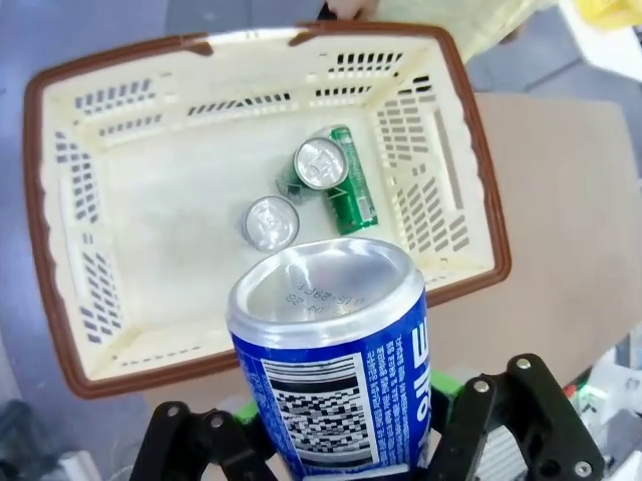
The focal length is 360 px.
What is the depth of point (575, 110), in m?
0.646
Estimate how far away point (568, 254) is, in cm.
61.1
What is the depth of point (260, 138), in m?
0.438
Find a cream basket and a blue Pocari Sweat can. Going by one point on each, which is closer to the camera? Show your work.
Cream basket: pixel (60, 230), depth ≈ 23.1 cm
Blue Pocari Sweat can: pixel (336, 376), depth ≈ 8.6 cm
Depths: 8.6 < 23.1
Closer to the camera: blue Pocari Sweat can
